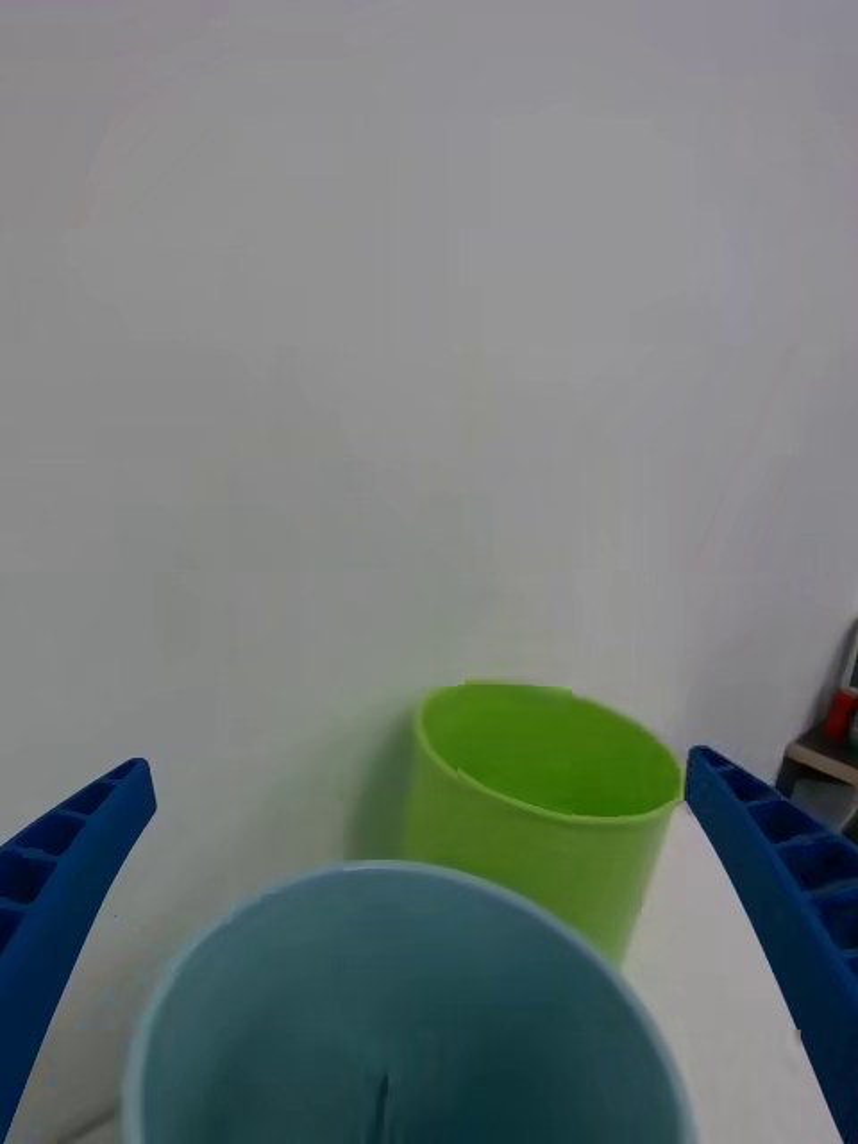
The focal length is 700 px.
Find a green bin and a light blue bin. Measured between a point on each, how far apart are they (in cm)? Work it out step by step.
Green bin: at (599, 848), depth ≈ 36.4 cm
Light blue bin: at (376, 1003), depth ≈ 29.2 cm
Difference in the image plane ≈ 11.7 cm
Depth difference = 36.4 - 29.2 = 7.2 cm
Total distance = √(difference in the image plane² + depth difference²) = √(11.7² + 7.2²) = 13.7 cm
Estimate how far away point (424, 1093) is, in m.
0.295
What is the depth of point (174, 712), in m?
0.337
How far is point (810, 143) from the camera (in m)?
0.575
